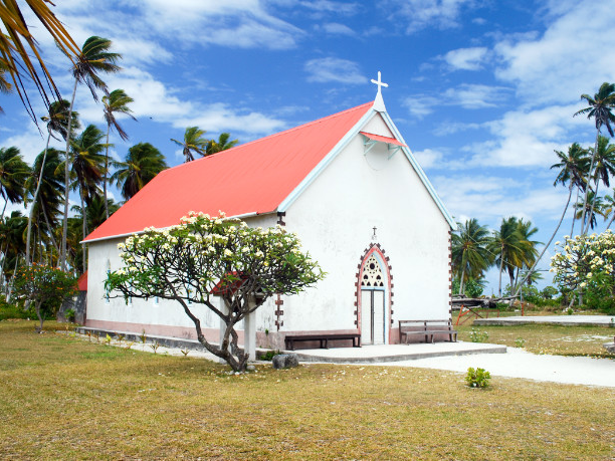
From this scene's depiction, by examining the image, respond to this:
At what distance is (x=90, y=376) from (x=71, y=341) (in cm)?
1086

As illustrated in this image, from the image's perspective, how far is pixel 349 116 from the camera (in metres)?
22.3

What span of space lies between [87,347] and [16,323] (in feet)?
55.3

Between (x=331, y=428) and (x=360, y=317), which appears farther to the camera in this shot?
(x=360, y=317)

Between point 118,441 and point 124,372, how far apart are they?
691cm

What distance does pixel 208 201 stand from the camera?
77.0 feet

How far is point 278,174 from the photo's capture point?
21.3 m

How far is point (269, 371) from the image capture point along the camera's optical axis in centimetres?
1448

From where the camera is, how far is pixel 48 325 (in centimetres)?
3343

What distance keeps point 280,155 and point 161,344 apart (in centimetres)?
857

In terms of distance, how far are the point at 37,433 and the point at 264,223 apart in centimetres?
1174

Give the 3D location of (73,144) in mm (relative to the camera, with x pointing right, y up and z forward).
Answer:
(-17405, 6441, 43979)

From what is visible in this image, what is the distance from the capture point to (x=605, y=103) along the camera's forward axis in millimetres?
51829

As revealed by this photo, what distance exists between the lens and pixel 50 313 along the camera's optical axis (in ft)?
116

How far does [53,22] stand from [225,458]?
5357 mm

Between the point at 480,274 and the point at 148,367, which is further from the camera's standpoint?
the point at 480,274

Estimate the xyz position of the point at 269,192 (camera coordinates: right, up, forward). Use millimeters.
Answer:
(-1276, 1295, 19948)

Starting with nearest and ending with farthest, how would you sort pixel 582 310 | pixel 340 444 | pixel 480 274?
1. pixel 340 444
2. pixel 582 310
3. pixel 480 274

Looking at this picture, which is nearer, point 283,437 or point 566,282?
point 283,437

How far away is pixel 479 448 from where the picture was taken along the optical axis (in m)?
7.19

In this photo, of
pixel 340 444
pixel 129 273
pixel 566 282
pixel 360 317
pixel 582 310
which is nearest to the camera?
pixel 340 444

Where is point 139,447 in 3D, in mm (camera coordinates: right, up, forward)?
(-2059, -2655, 7215)

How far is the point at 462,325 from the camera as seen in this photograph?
121 ft
